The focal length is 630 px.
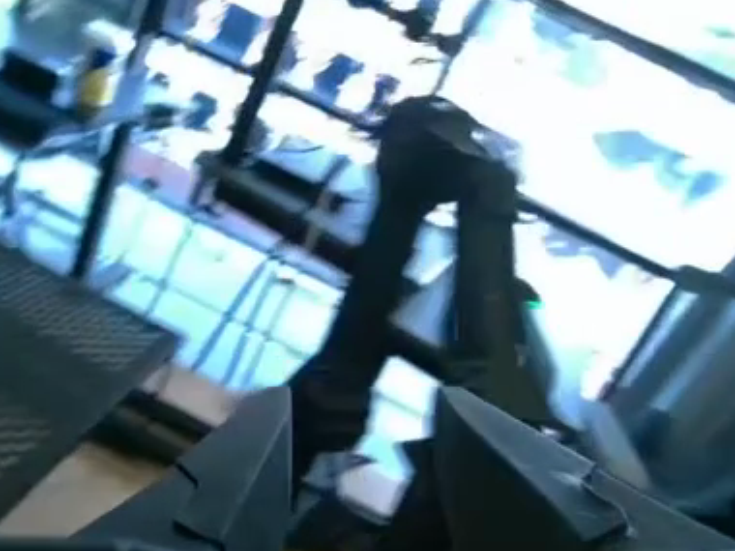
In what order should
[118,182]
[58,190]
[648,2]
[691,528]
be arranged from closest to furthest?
[691,528], [118,182], [58,190], [648,2]

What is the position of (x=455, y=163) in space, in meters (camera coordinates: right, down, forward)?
(0.064, -0.083, 0.479)

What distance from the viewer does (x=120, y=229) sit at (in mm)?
2612

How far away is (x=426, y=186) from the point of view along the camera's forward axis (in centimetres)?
51.0

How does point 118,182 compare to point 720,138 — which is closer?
point 118,182

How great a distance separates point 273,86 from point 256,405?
103.8cm

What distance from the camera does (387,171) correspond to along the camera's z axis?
525 mm

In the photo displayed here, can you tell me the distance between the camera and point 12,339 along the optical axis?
438 millimetres

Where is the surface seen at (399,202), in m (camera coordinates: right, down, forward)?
(0.025, -0.061, 0.529)

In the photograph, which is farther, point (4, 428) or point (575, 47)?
point (575, 47)

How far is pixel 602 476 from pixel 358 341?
485 millimetres

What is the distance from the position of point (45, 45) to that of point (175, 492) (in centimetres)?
227.0

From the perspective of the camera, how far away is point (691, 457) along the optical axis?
165.8cm

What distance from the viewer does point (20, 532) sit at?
46.9 cm

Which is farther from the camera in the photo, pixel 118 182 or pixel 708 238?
pixel 708 238

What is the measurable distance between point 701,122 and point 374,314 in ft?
9.99

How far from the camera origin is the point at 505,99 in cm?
316.2

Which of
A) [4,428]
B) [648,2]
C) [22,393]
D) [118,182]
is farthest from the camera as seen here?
[648,2]

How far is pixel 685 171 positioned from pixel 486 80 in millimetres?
1036

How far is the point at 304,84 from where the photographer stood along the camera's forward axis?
2.85m

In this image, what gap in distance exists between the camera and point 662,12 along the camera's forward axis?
297.7 centimetres

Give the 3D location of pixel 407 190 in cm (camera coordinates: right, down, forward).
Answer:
(3.1, -6.9, 52.3)

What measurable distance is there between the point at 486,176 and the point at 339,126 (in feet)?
8.17
